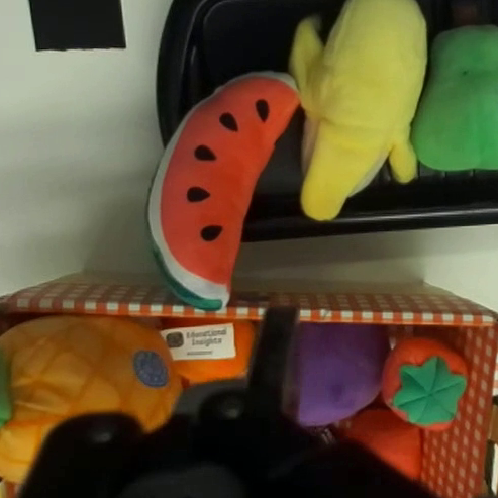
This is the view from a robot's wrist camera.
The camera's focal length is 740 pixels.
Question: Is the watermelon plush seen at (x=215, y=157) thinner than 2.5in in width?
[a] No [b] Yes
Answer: b

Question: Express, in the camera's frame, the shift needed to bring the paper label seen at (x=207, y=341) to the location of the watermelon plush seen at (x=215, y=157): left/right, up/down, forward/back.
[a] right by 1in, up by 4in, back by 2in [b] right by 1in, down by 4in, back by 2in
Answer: a

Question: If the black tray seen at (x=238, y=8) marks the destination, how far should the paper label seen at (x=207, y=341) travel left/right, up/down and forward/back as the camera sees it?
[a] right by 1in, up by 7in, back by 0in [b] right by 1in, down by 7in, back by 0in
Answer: a

